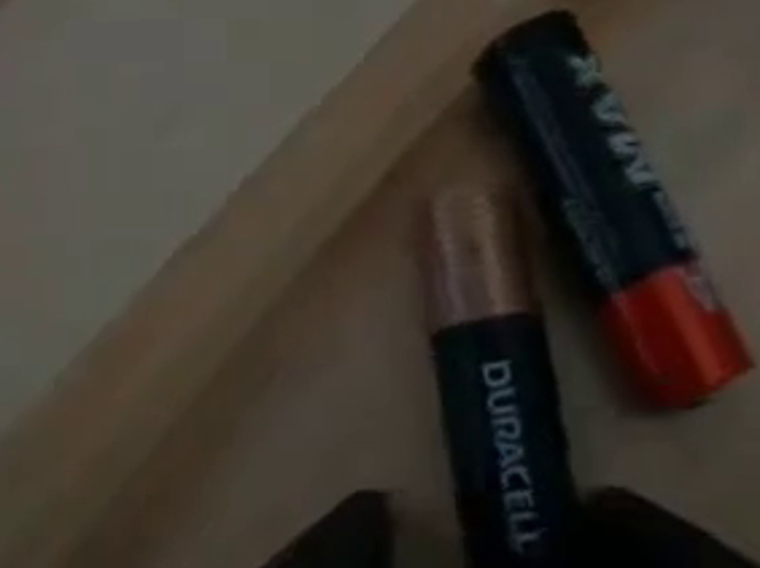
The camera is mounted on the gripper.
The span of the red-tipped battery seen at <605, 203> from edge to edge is 1.2 cm.
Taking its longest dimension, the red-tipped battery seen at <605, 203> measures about 4.6 cm.
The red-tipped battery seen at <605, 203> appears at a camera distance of 9.6 cm.
